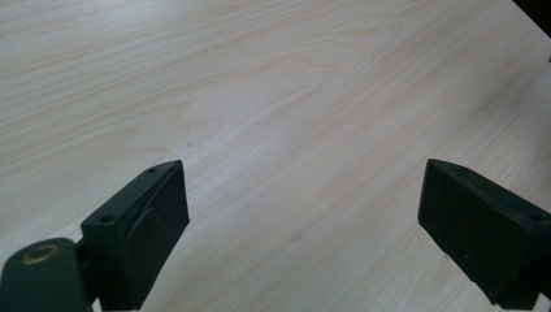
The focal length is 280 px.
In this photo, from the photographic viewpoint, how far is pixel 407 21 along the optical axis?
269 mm

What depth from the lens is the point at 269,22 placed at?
0.730 feet

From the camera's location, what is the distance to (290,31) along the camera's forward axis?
225 millimetres

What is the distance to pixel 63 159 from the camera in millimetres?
151

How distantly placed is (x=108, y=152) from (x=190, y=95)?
0.060 metres

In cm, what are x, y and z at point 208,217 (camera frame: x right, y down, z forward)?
(-3.8, 3.5, 15.9)

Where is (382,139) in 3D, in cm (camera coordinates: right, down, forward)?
(8.0, -1.2, 21.1)

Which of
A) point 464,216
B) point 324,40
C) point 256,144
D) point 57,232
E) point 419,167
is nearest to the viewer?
point 464,216

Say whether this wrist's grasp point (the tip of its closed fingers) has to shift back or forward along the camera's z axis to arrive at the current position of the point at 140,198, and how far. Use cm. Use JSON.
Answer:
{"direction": "back", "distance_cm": 4.3}

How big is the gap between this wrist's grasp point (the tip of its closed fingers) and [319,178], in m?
0.075

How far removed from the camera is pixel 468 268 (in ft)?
0.250

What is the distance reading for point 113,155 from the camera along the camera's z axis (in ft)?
0.520

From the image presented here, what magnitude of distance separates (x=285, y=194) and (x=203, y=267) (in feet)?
0.205

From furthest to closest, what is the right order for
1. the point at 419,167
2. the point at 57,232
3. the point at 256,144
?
the point at 419,167, the point at 256,144, the point at 57,232

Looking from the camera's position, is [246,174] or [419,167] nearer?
[246,174]

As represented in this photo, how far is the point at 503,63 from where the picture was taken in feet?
0.940

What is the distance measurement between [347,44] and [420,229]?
0.155m

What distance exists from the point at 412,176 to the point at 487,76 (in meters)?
0.155

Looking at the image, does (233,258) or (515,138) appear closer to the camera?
(233,258)

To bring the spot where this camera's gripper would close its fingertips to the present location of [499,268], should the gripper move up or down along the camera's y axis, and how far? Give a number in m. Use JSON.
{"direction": "down", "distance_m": 0.019}

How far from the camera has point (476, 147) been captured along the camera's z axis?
0.766ft

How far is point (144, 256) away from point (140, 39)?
168mm

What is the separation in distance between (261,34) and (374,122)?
0.110 m

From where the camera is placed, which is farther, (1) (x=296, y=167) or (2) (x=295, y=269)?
(1) (x=296, y=167)

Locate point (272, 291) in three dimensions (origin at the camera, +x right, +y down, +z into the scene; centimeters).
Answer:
(-0.2, 7.4, 15.4)

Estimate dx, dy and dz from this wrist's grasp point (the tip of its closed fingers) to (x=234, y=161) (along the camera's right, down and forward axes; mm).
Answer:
(-35, -4, 61)

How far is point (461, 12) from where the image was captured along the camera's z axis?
299 mm
